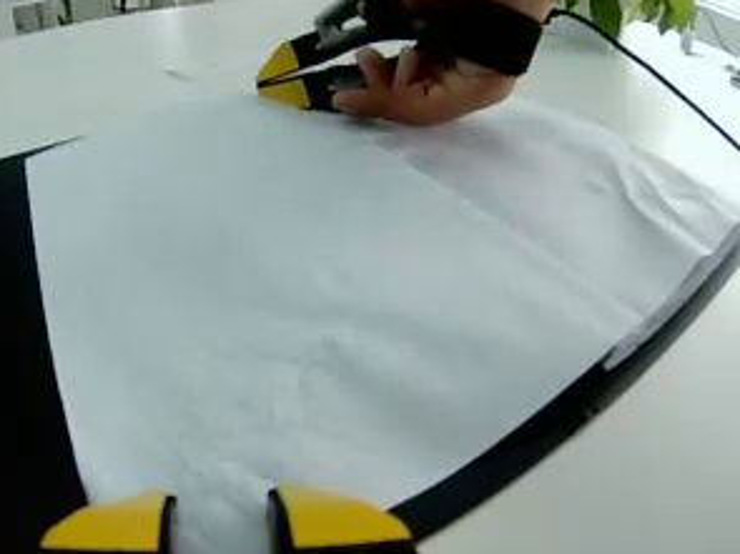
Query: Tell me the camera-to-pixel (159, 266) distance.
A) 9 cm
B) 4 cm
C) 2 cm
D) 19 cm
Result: D)
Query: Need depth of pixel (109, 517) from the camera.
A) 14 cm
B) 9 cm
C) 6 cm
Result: B)
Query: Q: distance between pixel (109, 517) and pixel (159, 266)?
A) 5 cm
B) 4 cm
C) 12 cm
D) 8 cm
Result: C)
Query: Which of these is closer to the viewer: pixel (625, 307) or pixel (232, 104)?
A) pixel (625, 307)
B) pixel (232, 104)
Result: A)
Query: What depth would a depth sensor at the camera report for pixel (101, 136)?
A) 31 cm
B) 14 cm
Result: A)
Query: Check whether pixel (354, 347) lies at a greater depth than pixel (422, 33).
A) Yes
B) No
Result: B)
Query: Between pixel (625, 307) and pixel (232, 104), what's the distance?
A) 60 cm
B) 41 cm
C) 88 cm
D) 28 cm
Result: D)
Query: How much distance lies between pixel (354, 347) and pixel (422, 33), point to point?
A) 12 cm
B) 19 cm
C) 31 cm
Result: B)
